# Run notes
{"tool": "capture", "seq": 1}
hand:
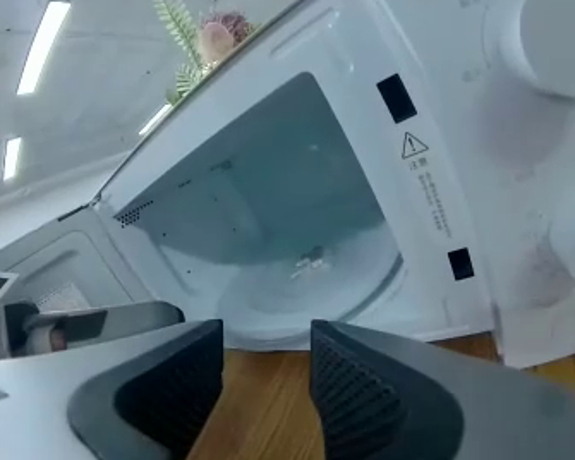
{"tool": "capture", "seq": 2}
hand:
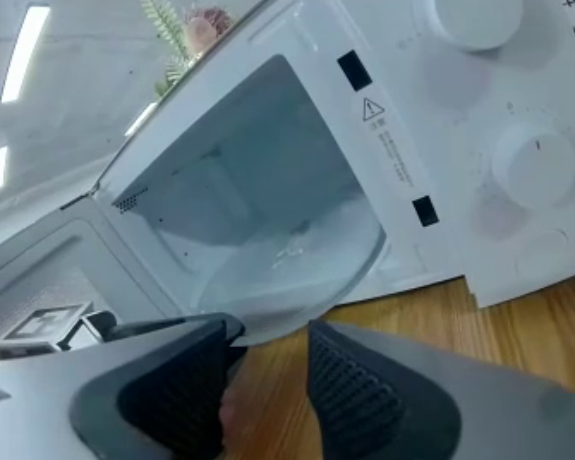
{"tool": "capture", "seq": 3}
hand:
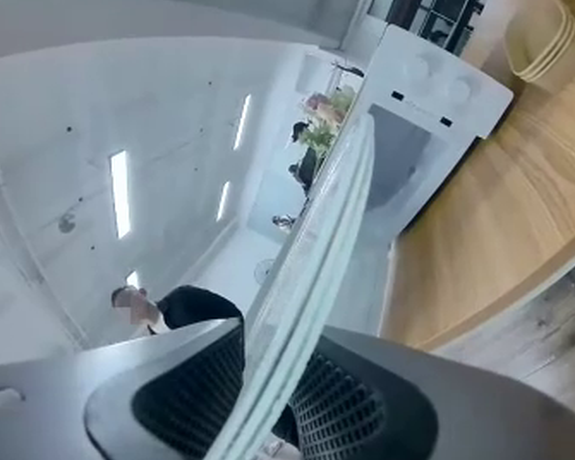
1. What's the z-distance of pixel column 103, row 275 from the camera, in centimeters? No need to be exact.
362 centimetres
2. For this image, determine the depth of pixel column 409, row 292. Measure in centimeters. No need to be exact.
46 centimetres
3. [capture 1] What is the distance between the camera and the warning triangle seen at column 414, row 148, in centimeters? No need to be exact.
12 centimetres
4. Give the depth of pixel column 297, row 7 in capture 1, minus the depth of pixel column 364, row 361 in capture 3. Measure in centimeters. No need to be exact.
2 centimetres
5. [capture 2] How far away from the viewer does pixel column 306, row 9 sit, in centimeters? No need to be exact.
12 centimetres
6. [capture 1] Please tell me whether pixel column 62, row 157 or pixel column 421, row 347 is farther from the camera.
Pixel column 62, row 157
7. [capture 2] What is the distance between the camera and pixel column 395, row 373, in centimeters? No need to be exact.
7 centimetres
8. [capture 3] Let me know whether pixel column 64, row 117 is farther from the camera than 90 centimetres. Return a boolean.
True
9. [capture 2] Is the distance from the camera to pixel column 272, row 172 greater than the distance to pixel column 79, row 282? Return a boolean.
True
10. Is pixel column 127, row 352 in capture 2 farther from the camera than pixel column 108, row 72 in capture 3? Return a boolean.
False
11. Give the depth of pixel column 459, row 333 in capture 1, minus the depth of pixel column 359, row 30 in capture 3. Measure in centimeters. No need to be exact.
-437 centimetres
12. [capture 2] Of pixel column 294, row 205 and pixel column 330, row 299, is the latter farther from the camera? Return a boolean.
False
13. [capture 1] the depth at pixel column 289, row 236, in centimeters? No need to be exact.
44 centimetres
